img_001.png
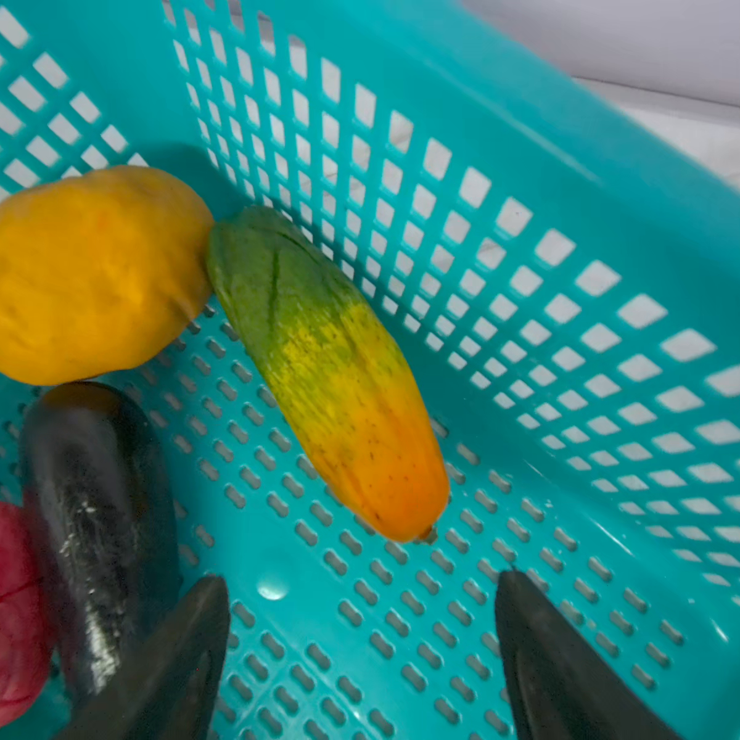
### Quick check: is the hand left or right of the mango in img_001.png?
Right.

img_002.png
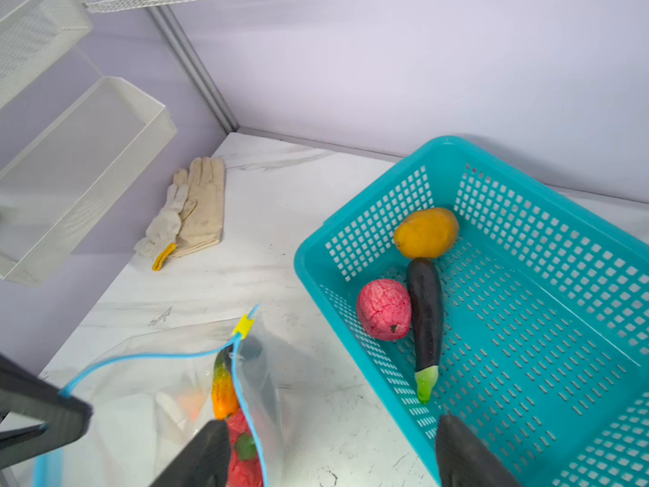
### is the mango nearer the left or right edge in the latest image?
Right.

